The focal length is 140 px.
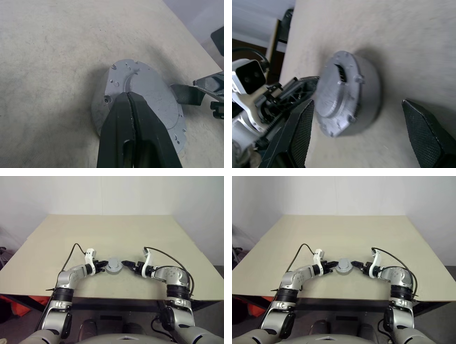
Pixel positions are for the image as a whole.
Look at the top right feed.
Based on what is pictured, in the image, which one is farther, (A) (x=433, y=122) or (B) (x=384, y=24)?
(B) (x=384, y=24)

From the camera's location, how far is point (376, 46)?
13.3cm

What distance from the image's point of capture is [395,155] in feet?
0.33

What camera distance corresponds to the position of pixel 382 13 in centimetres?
13.4

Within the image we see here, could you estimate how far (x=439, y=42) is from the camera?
3.40 inches

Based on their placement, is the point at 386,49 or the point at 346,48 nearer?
the point at 386,49

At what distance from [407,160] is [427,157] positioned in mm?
27

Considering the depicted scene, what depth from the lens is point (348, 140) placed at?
0.15 m

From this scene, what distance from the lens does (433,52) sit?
0.09 meters

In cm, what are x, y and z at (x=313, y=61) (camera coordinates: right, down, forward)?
(-6.0, -4.6, 28.3)

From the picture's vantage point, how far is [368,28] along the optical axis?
14.9 cm

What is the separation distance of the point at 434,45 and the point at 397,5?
0.05m

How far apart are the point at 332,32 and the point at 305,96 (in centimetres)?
11.2

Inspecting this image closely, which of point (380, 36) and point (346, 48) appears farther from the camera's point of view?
point (346, 48)

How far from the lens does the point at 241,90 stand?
0.18m

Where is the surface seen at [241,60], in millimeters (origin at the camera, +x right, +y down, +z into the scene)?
(-140, -32, 190)

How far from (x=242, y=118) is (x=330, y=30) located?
0.19 m
